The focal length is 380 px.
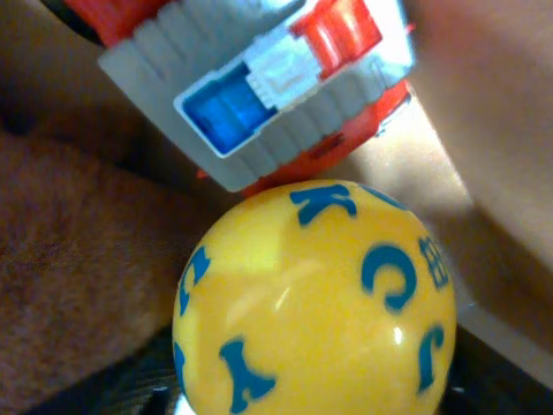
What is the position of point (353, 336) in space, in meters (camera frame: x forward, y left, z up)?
(0.062, -0.013, -0.022)

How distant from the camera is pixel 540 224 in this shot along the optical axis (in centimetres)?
8.6

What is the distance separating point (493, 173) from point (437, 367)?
0.05 meters

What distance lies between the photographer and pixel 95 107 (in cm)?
11.5

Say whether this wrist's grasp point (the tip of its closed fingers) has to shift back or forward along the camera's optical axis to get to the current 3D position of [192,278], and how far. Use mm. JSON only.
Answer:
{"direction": "back", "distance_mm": 21}

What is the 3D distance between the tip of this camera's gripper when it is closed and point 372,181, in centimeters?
5.7

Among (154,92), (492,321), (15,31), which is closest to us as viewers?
(154,92)

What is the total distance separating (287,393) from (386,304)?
2.2cm

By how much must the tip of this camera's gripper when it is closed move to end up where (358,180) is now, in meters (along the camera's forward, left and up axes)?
(0.027, -0.021, 0.043)

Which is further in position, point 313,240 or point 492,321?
point 492,321

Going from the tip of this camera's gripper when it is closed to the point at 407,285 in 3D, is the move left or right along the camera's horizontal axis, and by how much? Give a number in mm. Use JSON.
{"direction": "right", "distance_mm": 17}

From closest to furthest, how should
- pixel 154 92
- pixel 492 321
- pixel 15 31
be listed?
1. pixel 154 92
2. pixel 15 31
3. pixel 492 321

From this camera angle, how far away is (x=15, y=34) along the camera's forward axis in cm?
11.0

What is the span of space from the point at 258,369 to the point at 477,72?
0.223 ft

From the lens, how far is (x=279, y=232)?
0.218ft

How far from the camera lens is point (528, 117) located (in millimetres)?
63

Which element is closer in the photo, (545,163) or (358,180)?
(545,163)

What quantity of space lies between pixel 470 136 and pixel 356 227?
4.8 cm

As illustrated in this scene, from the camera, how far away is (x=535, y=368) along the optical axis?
0.11m

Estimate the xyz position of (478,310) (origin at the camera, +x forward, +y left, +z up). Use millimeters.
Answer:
(135, -76, -39)

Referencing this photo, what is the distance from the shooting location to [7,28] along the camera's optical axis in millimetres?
109

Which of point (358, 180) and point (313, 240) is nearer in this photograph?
point (313, 240)

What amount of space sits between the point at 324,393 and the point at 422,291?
0.03 metres

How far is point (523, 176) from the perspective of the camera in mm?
79

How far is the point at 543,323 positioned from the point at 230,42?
0.13 m

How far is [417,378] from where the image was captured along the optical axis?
6.3 cm

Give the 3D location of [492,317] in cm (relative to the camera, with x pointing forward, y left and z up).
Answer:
(13.2, -8.0, -4.1)
